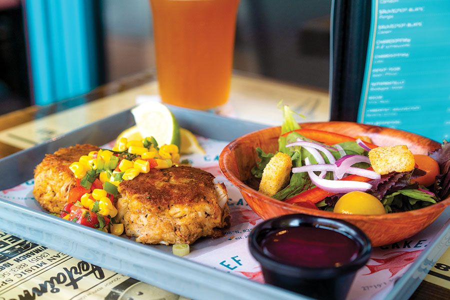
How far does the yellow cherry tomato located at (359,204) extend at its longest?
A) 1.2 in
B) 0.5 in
A
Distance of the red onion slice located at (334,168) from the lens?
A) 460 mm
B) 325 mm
A
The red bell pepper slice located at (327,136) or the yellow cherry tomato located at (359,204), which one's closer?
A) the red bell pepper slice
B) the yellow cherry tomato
B
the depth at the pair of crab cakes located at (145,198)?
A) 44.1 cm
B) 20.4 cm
A
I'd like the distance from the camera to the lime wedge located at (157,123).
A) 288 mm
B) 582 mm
B
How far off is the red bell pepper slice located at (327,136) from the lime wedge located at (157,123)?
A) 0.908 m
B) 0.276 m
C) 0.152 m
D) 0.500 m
C
